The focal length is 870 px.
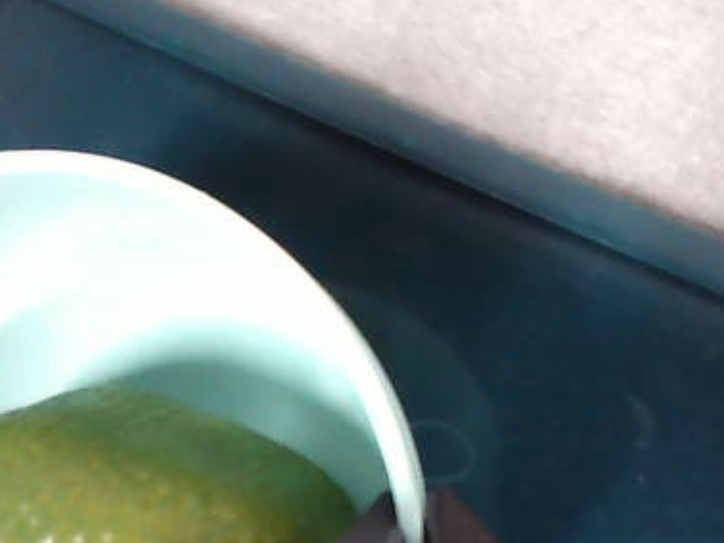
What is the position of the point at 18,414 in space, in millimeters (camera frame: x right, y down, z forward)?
(-56, 24, 145)

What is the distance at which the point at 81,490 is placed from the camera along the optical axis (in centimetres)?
13.1

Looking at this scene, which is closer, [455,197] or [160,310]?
[160,310]

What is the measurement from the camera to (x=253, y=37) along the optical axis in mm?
201

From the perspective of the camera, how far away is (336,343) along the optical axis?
0.364 feet

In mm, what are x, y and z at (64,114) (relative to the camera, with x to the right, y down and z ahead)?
(-68, -36, 206)

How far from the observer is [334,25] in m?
0.197

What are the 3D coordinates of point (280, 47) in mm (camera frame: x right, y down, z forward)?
(-18, -50, 199)

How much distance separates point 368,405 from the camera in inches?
4.40

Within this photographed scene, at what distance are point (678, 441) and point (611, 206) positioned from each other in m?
0.048

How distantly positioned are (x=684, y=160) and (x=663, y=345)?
0.039 m

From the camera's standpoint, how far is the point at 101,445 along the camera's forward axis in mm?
137

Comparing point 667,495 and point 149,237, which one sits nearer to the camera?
point 149,237

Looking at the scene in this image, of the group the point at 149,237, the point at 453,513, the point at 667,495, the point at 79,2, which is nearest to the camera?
the point at 453,513

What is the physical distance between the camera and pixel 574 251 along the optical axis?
0.176 metres

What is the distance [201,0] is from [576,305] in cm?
11.0

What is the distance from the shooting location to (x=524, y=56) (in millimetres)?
187

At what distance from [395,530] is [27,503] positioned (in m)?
0.059

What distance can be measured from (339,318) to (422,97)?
0.302ft

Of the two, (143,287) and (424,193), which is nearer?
(143,287)

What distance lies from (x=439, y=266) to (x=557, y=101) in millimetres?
43

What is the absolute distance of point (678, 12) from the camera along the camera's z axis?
0.594ft

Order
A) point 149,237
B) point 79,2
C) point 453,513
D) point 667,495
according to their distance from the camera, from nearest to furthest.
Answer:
point 453,513, point 149,237, point 667,495, point 79,2
